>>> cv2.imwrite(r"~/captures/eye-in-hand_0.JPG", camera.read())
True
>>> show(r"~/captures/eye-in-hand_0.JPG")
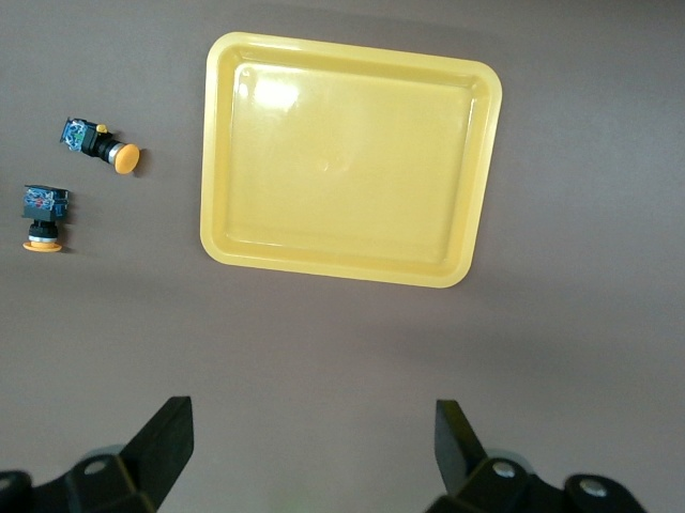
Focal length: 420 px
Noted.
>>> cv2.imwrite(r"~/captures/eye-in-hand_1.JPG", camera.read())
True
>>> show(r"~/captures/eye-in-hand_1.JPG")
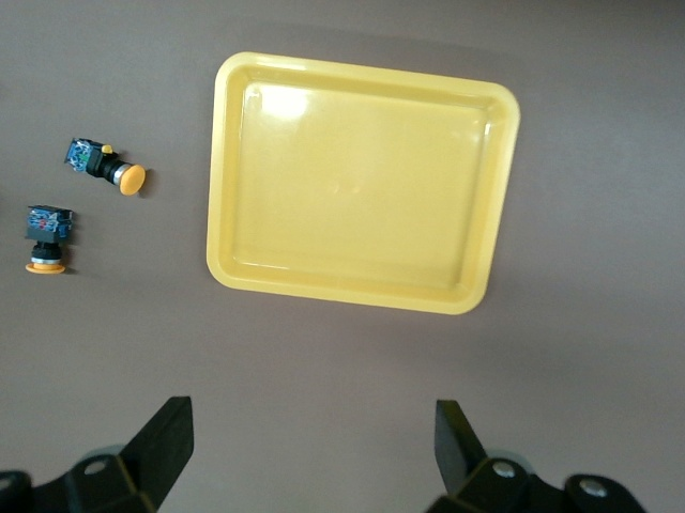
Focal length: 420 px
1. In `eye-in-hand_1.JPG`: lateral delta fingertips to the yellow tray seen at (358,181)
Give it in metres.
0.031 right
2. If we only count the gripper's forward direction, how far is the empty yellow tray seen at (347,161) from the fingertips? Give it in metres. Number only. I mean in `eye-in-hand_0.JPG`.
0.362
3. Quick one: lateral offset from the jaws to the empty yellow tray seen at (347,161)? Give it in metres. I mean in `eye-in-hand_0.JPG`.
0.018 right
